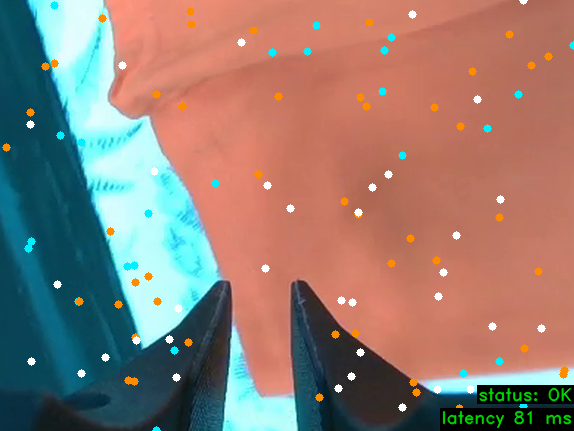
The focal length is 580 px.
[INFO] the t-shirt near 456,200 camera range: 7.3 inches
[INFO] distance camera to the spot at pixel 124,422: 2.4 inches
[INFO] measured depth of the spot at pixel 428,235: 7.5 inches
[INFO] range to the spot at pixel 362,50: 7.1 inches
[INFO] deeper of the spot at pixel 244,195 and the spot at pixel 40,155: the spot at pixel 40,155
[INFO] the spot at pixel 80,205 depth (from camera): 9.9 inches
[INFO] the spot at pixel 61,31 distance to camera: 8.8 inches
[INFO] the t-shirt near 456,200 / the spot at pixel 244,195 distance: 2.9 inches
